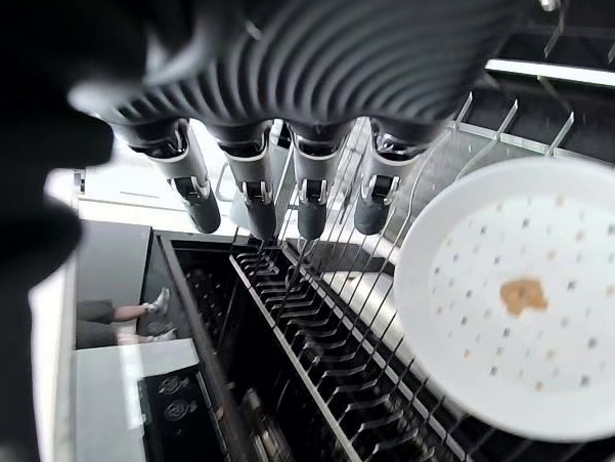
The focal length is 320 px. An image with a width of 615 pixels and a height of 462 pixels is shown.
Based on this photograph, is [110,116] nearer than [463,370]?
Yes

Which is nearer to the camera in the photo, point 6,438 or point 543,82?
point 6,438

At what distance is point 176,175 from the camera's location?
120 mm

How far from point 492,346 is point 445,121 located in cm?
22.8

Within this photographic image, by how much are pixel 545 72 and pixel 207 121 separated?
0.881ft

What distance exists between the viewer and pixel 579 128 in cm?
23.8

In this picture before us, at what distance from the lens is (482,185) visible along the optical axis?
24.3cm

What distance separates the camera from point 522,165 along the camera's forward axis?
8.89 inches

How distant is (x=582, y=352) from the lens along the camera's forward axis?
21.2 centimetres

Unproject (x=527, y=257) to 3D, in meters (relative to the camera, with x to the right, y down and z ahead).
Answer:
(0.156, 0.019, 0.239)

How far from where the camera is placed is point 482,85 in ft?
0.920

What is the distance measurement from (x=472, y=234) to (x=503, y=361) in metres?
0.094

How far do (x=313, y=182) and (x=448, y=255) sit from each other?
175 mm

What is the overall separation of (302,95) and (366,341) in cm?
34.8

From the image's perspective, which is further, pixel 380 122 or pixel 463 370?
pixel 463 370

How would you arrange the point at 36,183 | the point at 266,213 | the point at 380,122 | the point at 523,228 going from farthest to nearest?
1. the point at 523,228
2. the point at 266,213
3. the point at 380,122
4. the point at 36,183

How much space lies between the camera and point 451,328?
261 millimetres

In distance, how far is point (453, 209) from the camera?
0.259m

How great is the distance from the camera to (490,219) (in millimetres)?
248

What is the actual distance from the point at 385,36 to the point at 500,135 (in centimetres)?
27.1

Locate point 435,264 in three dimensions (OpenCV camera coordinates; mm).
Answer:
(105, 28, 271)

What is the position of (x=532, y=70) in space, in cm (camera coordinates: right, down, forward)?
(15.8, -11.3, 24.3)

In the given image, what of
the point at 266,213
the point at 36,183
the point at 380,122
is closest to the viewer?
the point at 36,183
